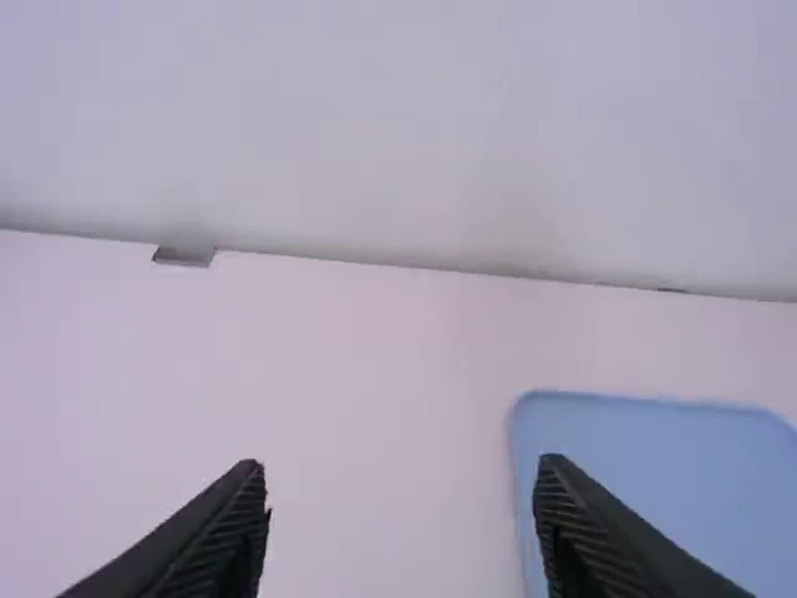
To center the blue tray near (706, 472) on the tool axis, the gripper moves 262mm to the right and 239mm down.
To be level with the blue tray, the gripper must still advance 242mm.
